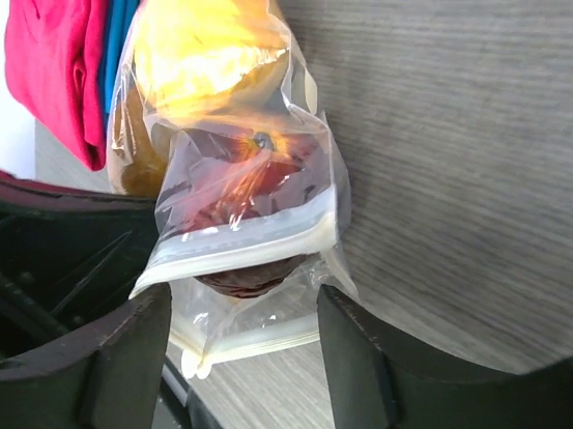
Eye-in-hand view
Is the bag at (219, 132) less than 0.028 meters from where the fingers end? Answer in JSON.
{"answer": false}

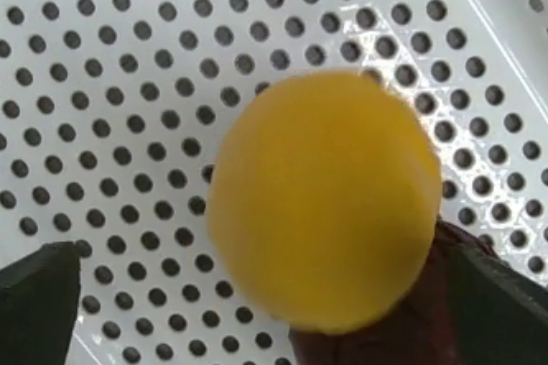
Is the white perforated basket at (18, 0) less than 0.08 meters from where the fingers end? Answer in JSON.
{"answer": false}

